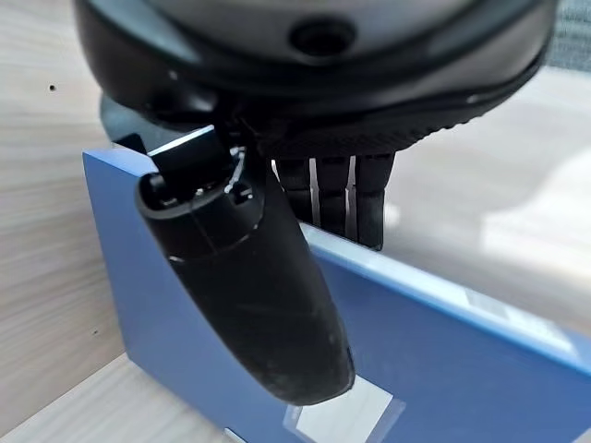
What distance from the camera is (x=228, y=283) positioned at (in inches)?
2.49

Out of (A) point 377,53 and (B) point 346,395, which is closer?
(A) point 377,53

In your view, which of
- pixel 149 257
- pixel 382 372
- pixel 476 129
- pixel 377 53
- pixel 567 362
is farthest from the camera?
pixel 149 257

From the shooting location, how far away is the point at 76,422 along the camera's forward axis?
263mm

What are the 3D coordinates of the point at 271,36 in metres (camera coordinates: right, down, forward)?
(-0.004, -0.030, 0.044)

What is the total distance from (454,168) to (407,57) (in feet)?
0.419

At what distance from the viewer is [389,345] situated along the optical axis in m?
0.112

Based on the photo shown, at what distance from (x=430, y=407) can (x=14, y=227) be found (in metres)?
0.275

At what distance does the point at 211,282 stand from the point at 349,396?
4.63 inches

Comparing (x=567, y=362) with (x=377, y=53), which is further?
(x=567, y=362)

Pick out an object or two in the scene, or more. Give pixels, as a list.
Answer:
- blue folder (443, 359)

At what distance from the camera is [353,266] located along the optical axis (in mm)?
105

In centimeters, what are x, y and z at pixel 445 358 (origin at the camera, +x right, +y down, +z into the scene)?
(5.4, 4.6, 10.0)

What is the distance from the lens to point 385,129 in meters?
0.063

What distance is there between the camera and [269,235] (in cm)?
6.1

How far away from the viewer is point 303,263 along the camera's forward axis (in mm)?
70

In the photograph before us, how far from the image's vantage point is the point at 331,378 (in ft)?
0.281

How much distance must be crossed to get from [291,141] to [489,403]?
4.44 inches
